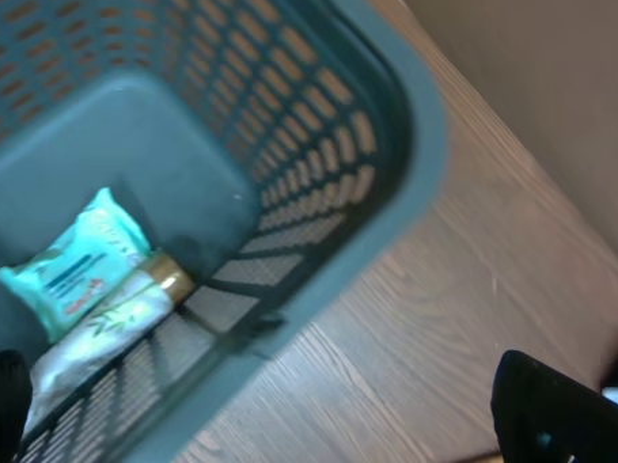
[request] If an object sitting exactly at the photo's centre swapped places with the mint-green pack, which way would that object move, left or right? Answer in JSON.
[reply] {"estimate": "left"}
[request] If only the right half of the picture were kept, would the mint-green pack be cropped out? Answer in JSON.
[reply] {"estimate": "yes"}
